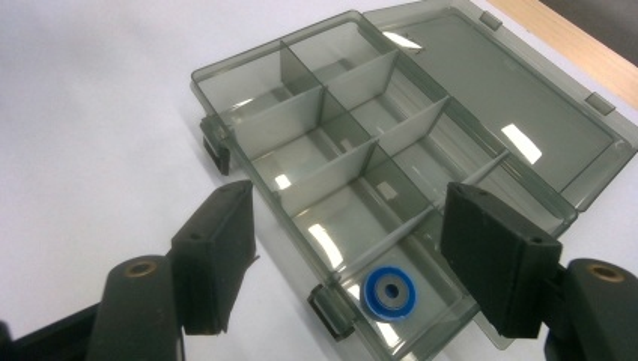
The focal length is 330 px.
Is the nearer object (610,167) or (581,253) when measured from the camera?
(581,253)

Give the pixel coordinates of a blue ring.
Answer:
(390, 294)

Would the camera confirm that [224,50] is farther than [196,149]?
Yes

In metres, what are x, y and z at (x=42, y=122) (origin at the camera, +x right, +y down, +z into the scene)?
(-0.183, -0.039, 0.216)

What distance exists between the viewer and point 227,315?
0.073m

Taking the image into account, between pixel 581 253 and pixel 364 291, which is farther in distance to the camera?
pixel 581 253

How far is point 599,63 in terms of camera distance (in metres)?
0.324

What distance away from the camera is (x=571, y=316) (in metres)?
0.059

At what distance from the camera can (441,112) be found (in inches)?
8.38

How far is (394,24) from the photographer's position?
279 mm

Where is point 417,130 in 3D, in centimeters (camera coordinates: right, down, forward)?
(6.5, -3.3, 21.3)

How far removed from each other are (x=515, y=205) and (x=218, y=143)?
0.625 ft

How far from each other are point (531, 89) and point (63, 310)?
1.162ft

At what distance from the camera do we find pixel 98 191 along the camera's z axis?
0.644 ft

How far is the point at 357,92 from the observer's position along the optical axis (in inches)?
9.08

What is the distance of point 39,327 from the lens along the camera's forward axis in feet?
0.525

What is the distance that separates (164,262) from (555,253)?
0.081 meters

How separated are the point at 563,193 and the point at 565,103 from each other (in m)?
0.092
